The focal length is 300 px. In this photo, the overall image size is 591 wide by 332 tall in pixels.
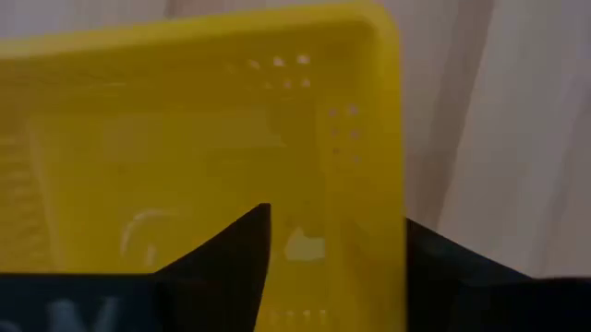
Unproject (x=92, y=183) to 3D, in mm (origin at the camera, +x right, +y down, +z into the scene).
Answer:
(-95, 7, 138)

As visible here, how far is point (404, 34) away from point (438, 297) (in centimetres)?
11.3

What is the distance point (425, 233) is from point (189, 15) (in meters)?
0.131

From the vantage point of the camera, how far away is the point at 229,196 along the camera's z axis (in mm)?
135

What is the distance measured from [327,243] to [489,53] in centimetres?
11.3

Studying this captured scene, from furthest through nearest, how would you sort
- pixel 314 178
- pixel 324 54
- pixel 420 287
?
pixel 314 178, pixel 324 54, pixel 420 287

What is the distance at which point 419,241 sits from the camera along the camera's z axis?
2.96 inches

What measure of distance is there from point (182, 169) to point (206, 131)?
2.1cm

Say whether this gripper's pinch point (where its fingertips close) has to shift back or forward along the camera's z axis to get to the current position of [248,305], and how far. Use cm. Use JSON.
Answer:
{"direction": "back", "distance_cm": 3.4}

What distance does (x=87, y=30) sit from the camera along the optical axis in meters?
0.133

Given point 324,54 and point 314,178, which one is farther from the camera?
point 314,178

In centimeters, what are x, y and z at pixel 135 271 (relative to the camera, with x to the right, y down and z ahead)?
(-8.0, 5.1, 14.6)

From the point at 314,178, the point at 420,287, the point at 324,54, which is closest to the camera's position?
the point at 420,287

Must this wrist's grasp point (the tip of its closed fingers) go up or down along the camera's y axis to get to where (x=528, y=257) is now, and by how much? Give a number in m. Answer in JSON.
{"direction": "down", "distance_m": 0.025}

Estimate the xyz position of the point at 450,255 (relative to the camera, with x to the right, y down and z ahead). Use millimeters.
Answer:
(35, 20, 68)

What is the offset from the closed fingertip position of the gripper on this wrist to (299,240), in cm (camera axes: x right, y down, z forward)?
(-0.9, 1.3, 2.6)

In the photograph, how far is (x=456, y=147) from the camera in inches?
5.48

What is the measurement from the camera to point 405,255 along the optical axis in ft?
0.257

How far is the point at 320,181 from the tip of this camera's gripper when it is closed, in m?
0.024

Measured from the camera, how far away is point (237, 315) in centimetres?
6.5

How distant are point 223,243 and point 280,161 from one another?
0.063m

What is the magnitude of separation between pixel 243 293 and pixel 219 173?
7.3 cm

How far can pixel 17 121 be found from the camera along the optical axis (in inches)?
5.26

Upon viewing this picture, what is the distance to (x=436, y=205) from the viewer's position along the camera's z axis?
14.3 centimetres

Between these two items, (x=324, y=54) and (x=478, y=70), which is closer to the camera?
(x=324, y=54)

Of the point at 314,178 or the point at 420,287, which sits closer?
the point at 420,287

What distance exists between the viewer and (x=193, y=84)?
0.124 meters
